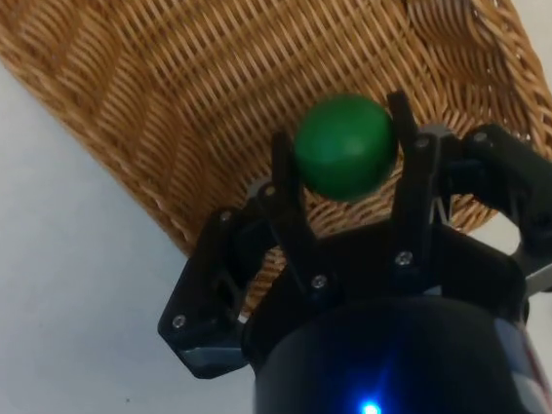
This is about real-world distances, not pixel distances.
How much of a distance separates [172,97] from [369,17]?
0.108m

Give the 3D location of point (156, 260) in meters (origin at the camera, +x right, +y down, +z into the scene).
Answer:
(-0.079, 0.035, 0.390)

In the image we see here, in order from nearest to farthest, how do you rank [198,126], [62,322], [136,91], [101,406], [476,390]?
[476,390] → [136,91] → [198,126] → [62,322] → [101,406]

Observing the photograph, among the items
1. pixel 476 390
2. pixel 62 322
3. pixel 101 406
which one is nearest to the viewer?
pixel 476 390

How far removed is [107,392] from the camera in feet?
1.507

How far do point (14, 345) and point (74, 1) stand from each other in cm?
26.4

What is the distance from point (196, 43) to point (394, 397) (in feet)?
0.773

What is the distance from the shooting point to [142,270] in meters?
0.393

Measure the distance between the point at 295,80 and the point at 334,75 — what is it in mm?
20

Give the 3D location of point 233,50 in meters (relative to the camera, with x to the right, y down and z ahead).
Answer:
(-0.021, -0.080, 0.303)

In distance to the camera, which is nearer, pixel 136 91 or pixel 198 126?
pixel 136 91

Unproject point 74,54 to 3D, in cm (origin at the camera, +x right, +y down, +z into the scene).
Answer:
(-8.8, -6.7, 26.2)

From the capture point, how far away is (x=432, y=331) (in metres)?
0.114

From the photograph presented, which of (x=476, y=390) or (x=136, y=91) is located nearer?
(x=476, y=390)

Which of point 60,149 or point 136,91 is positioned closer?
point 136,91

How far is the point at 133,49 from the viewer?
11.73 inches

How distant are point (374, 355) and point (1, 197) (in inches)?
12.05

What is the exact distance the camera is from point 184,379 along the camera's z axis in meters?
0.457

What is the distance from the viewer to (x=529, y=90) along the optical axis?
0.271 metres

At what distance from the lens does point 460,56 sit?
0.292m

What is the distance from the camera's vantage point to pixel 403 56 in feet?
1.017

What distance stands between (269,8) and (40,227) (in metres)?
0.195

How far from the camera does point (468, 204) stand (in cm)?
30.9
